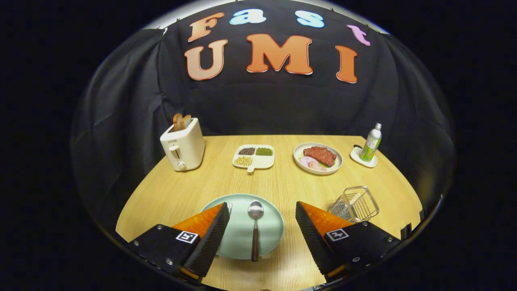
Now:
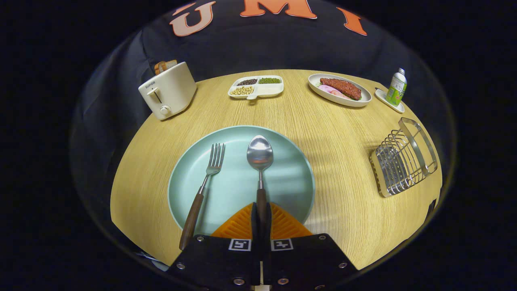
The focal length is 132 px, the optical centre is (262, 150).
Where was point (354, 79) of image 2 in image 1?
[335, 141]
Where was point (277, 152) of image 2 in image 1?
[266, 210]
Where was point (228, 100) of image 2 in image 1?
[232, 166]
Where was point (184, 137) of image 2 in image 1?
[199, 192]
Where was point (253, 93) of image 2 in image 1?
[251, 165]
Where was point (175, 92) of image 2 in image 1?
[191, 152]
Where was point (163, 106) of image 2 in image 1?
[180, 161]
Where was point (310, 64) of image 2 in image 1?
[300, 126]
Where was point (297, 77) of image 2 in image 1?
[286, 146]
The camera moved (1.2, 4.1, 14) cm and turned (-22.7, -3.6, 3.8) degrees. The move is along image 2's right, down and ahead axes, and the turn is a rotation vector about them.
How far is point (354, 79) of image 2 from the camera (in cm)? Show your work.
Same point in image 1: (335, 141)
Lens distortion: too large to triangulate
Depth ≈ 38.7 cm
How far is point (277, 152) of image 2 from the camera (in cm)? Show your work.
Same point in image 1: (266, 210)
Lens distortion: too large to triangulate
Depth ≈ 19.9 cm
